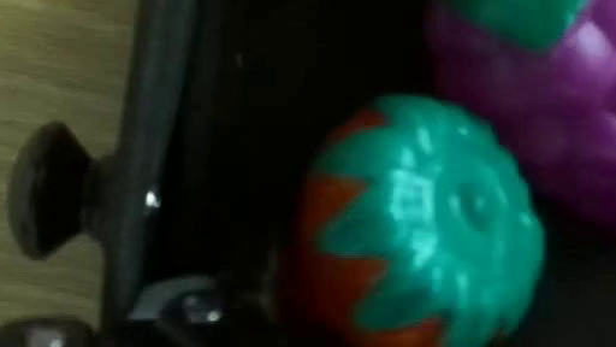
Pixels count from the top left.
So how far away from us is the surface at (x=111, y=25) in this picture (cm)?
About 19.1 centimetres
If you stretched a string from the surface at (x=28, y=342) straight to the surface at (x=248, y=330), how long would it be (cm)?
About 2.6 centimetres
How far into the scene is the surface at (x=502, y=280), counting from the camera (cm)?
About 14.6 centimetres
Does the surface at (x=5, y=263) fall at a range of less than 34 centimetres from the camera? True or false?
True
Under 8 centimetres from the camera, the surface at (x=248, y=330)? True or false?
False
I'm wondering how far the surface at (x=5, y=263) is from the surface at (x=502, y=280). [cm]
About 10.3 centimetres
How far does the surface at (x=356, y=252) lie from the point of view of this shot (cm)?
About 13.8 centimetres
